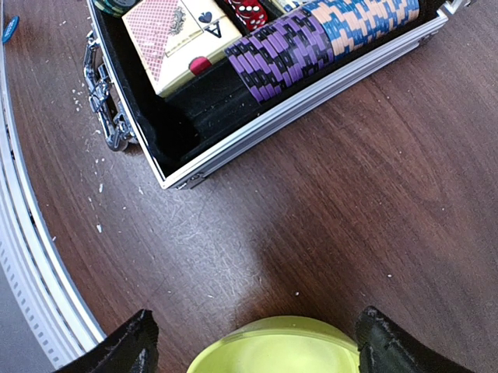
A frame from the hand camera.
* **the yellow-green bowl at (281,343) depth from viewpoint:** 152 millimetres
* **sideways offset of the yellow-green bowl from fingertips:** 17 millimetres right
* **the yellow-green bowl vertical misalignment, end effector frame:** 70 millimetres down
